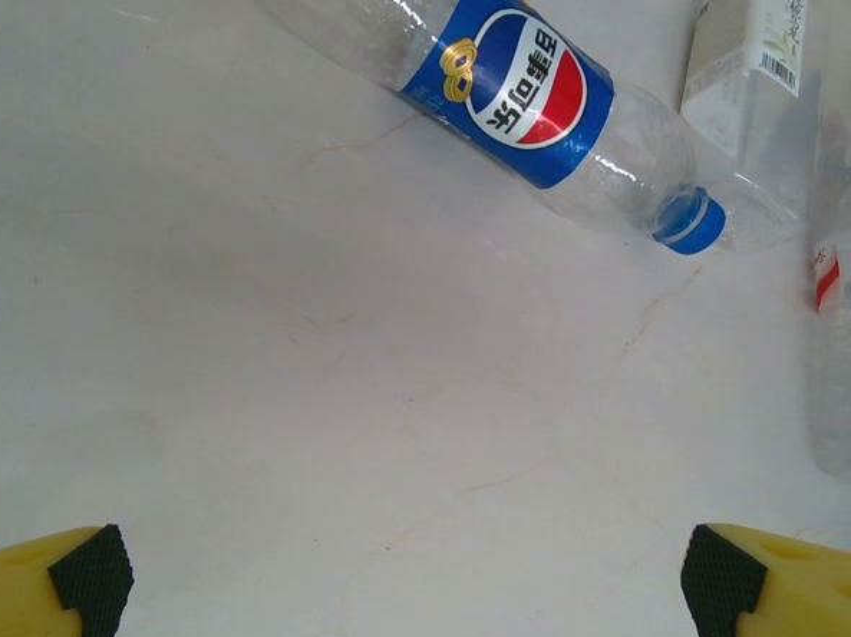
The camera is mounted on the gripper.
Operator: Is the gripper more to the left than the blue-label Pepsi bottle at (x=536, y=86) is? True or false?
Robot: true
Operator: How far does the hand need to go straight ahead to be even with the blue-label Pepsi bottle at (x=536, y=86)?
Robot: 16.7 cm
Operator: Should the gripper go up or down in the onboard camera view so it's aimed squarely at the blue-label Pepsi bottle at (x=536, y=86)?
Robot: up
